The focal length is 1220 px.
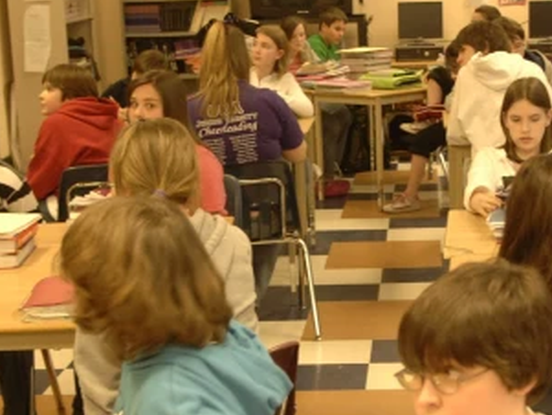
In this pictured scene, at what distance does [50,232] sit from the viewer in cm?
377

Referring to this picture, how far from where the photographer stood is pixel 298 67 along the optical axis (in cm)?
762

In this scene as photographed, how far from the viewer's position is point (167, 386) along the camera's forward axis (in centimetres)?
183

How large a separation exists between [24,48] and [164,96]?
16.2 feet

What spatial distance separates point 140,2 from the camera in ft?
32.5

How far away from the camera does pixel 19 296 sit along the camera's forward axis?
3139mm

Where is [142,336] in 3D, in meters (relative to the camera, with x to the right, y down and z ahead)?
(-0.20, 0.20, 1.88)

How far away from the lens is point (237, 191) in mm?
4395

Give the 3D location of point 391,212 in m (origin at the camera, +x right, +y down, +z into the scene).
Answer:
(0.66, 0.03, 6.94)

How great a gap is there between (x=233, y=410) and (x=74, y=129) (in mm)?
2707

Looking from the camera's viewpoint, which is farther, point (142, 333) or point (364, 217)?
point (364, 217)

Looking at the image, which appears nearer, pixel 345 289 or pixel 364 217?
pixel 345 289

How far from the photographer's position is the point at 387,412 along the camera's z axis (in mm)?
3936

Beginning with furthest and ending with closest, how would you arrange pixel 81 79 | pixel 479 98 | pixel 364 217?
pixel 364 217 → pixel 479 98 → pixel 81 79

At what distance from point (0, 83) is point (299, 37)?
98.1 inches

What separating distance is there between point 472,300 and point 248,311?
1794 mm

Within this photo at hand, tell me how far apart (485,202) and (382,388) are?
0.93 m

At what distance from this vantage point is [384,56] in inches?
308

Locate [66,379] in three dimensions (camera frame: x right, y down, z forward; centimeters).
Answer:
(-76, 63, 451)

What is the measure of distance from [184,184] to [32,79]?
6219 millimetres

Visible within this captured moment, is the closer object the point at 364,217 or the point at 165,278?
the point at 165,278

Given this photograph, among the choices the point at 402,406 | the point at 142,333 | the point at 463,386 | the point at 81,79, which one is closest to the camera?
the point at 463,386

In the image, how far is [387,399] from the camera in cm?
405
